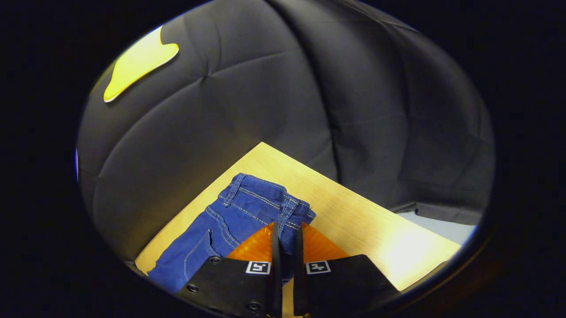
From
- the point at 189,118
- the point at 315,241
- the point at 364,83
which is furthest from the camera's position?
the point at 364,83

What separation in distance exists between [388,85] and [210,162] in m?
0.539

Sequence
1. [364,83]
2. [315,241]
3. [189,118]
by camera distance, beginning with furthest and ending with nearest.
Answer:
[364,83] → [189,118] → [315,241]

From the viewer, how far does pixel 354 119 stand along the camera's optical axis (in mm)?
416

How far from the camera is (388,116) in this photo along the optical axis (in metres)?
0.340

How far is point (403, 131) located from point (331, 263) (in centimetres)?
50.2

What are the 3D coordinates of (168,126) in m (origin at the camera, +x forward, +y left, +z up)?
(0.196, 0.222, 0.078)

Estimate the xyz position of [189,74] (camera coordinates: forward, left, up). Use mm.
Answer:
(179, 189, 199)

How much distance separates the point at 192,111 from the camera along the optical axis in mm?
220

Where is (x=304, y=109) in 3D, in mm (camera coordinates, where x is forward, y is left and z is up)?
(410, -63, 186)

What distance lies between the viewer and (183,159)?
9.53 inches

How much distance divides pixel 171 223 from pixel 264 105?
1.373 feet

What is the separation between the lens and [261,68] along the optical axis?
0.277 m

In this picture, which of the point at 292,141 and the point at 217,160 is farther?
the point at 292,141

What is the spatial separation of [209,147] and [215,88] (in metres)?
0.147

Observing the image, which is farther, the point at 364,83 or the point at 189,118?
the point at 364,83

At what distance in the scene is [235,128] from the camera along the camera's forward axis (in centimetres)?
30.1

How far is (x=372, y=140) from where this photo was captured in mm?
431

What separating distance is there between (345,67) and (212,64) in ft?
1.190

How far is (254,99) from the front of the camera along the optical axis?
0.303 m

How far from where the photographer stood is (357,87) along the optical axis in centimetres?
33.3

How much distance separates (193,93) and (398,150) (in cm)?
63.6

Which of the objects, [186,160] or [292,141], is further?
[292,141]
